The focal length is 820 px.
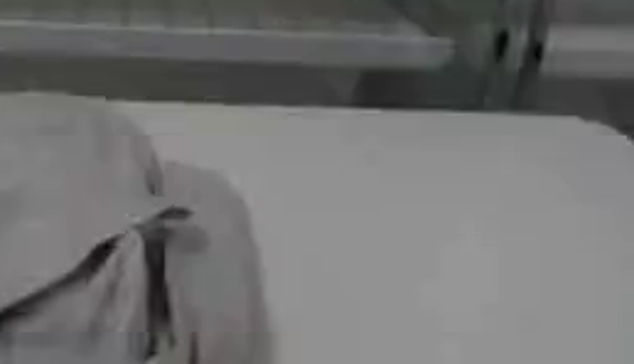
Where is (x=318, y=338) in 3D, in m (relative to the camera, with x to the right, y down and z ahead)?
(0.000, 0.055, 0.291)

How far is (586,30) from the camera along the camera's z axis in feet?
4.073

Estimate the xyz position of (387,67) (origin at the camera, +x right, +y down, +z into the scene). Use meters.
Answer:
(0.084, -0.145, 1.101)

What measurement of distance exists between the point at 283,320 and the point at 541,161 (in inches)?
9.99

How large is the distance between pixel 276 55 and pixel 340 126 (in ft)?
1.811

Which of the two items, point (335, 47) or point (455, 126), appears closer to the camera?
point (455, 126)

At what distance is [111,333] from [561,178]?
0.965 ft

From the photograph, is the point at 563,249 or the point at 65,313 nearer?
the point at 65,313

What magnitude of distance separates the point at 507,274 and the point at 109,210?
17.2 cm

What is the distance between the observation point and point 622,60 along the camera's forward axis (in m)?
1.148

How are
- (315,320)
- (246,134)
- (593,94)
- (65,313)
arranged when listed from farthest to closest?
1. (593,94)
2. (246,134)
3. (315,320)
4. (65,313)

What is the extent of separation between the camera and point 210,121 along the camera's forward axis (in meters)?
0.510

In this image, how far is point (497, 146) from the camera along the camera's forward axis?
520 mm

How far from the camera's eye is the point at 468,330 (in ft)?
1.014

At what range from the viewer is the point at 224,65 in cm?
138.8

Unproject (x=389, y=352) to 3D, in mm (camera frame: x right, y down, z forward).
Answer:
(24, 59, 287)

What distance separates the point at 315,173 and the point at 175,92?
3.245 feet

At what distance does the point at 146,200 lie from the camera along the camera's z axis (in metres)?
0.368

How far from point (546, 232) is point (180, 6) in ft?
2.762

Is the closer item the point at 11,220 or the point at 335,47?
the point at 11,220

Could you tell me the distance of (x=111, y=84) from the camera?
136.1 cm

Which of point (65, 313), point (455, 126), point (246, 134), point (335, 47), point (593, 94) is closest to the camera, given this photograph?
point (65, 313)

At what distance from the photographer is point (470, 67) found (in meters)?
1.071
